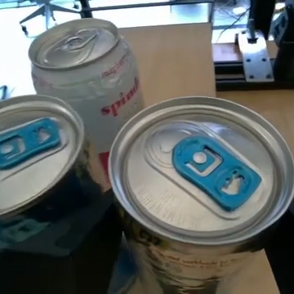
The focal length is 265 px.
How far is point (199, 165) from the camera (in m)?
0.084
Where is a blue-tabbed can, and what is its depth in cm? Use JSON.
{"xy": [201, 192], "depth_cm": 8.0}
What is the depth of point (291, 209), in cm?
8.1
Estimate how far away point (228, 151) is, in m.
0.088
